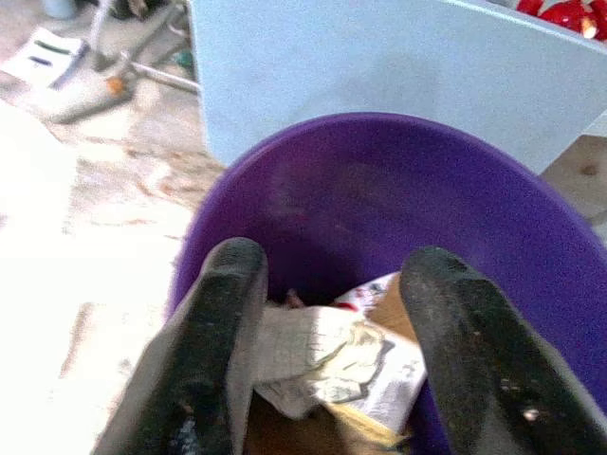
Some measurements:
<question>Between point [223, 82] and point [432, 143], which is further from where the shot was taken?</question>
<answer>point [223, 82]</answer>
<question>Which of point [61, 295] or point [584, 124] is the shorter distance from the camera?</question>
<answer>point [584, 124]</answer>
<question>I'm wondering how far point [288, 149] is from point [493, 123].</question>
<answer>8.2 in</answer>
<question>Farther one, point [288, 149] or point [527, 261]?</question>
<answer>point [527, 261]</answer>
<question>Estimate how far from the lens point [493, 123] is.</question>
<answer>13.5 in</answer>
